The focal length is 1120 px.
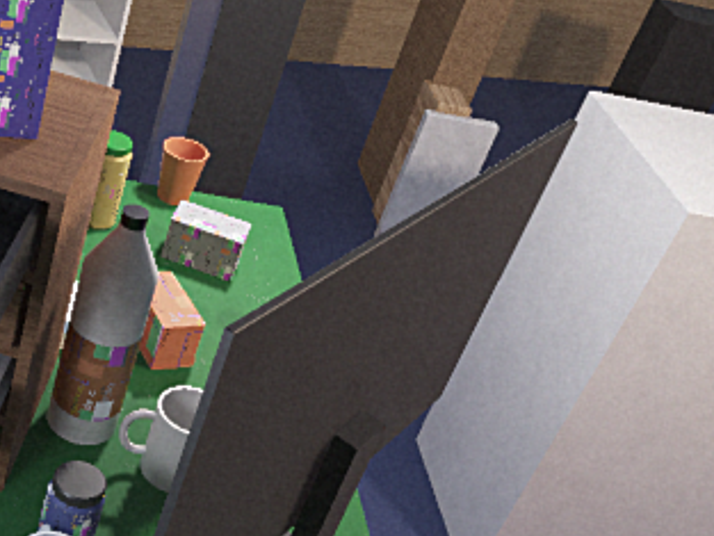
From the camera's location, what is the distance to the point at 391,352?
1.068m

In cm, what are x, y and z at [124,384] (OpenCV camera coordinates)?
(-27.1, 13.8, 129.7)

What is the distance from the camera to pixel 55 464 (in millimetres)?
1276

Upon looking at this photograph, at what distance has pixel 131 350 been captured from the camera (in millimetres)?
1264

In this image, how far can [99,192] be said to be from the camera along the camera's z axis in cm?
167.3

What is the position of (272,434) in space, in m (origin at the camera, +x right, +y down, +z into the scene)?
(-0.067, 0.132, 0.892)

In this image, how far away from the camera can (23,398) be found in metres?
1.152

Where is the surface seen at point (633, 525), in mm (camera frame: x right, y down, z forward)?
(579, 557, 2588)

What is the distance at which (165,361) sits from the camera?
1.482 metres

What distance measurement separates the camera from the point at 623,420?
239.4 centimetres

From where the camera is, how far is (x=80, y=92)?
1.192 meters

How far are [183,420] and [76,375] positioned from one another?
0.154 metres

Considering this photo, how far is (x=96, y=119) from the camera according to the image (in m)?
1.150
